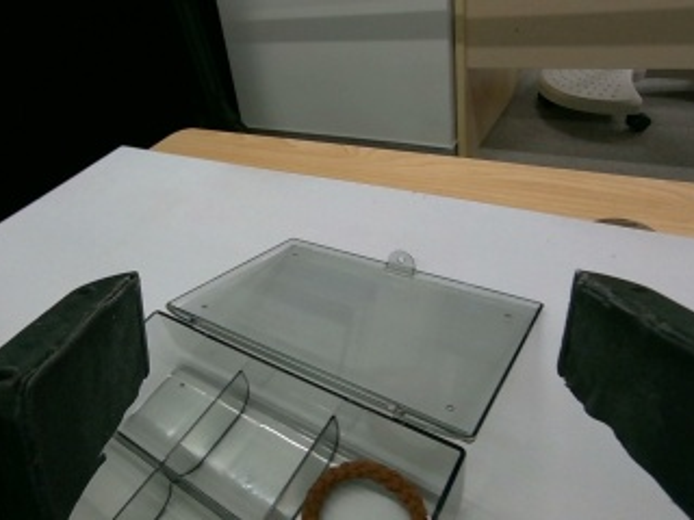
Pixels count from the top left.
- How far apart, point to point, are the box at x=211, y=445 and the lid at x=363, y=330, in inches?
- The straight-line distance between the box at x=211, y=445 and the lid at x=363, y=330 is 4.2 in.
- How far apart, point to point, are the point at x=354, y=486 and the point at x=554, y=206, in inches?
- The straight-line distance between the point at x=354, y=486 and the point at x=554, y=206 is 10.7 in.
- How far apart, point to point, are the point at x=441, y=486 and the point at x=658, y=278, in inches?
- The straight-line distance between the point at x=441, y=486 and the point at x=658, y=278 is 7.2 in.
- How far apart, point to point, are the point at x=116, y=215 and the point at x=473, y=219, in inches?
- The straight-line distance between the point at x=116, y=215 and the point at x=473, y=219 is 13.1 in.
- Estimate the camera's range to the lid at x=363, y=330. (in inches)
- The distance from the camera to the lid at x=363, y=330 is 11.3 in.
